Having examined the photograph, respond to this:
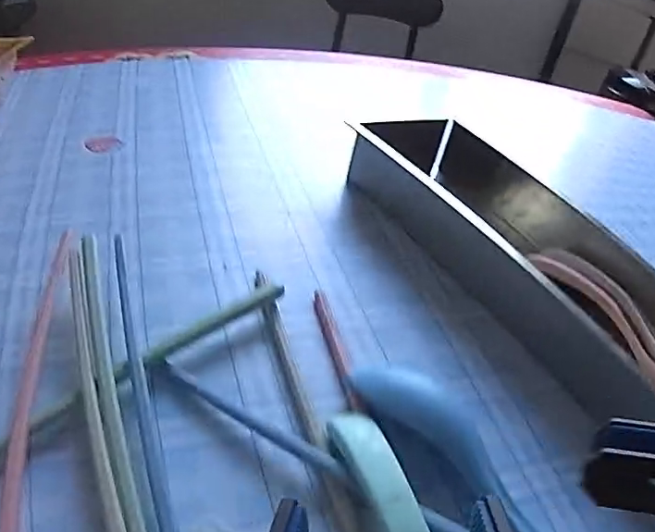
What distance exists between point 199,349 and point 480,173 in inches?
9.38

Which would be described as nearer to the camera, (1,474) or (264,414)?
(1,474)

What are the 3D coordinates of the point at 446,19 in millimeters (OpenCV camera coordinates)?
(285, -648, 1360)

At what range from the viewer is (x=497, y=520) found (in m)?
0.09

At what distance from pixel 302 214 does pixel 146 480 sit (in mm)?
189

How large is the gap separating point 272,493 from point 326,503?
0.76 inches

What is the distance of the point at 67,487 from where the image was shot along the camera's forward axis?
174 millimetres

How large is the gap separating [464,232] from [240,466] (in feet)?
0.55

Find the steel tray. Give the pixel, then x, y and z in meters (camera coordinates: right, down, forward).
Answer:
(482,236), at (0.076, -0.016, 0.277)

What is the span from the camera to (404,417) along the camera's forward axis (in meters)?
0.20

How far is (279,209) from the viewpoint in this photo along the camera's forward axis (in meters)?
0.33

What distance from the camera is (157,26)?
3.775 feet

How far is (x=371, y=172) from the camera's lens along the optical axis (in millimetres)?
350

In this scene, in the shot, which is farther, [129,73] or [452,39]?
[452,39]

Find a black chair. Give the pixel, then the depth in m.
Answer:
(385, 0), 1.108 m

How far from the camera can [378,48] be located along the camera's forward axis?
1.30 m

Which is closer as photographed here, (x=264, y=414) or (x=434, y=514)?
(x=434, y=514)

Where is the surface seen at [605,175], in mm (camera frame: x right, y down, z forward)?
(260, -96, 497)

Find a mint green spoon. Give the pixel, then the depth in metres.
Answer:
(389, 504), 0.167 metres

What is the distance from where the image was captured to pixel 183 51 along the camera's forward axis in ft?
1.80
